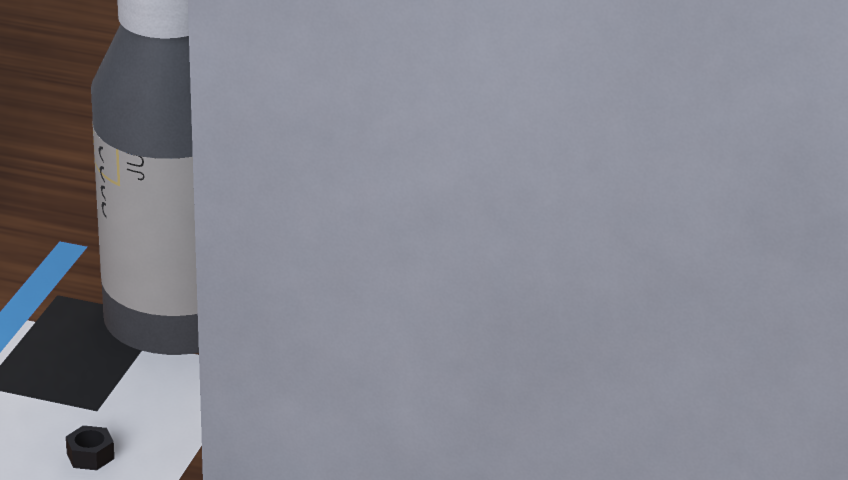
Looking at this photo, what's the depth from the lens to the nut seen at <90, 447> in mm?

~767 millimetres

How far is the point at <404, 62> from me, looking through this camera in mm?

~602 millimetres

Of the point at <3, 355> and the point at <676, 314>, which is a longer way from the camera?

the point at <3, 355>

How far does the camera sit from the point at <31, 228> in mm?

~874 millimetres

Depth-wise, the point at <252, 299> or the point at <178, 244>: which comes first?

the point at <252, 299>

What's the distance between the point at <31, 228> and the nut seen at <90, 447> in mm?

~131 millimetres

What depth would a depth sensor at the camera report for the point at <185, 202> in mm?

~782 millimetres

